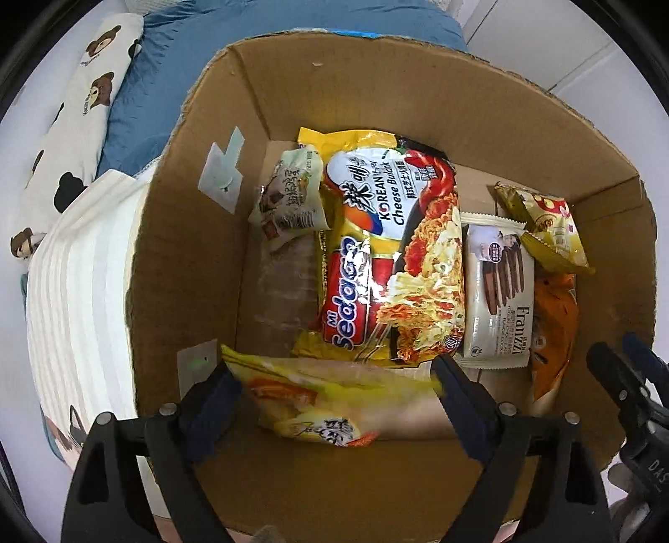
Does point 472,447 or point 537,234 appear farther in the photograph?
point 537,234

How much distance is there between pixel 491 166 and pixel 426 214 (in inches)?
3.86

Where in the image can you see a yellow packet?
(318, 401)

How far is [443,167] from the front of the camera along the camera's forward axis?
15.6 centimetres

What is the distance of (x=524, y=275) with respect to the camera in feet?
0.513

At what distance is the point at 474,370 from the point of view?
0.566 ft

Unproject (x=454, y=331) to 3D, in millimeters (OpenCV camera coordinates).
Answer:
(74, 34, 146)

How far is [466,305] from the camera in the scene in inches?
6.21

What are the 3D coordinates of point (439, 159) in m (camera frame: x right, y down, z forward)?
(0.073, -0.084, 0.160)

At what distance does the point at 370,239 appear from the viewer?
0.456 ft

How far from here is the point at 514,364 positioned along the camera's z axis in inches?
6.35

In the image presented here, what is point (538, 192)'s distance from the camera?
18.7 cm

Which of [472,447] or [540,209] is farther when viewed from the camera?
[540,209]

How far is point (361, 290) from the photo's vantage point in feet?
0.456

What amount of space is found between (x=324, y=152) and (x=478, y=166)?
5.08 inches

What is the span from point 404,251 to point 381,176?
49mm

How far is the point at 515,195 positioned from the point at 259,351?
0.782 feet

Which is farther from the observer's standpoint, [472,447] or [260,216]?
[260,216]
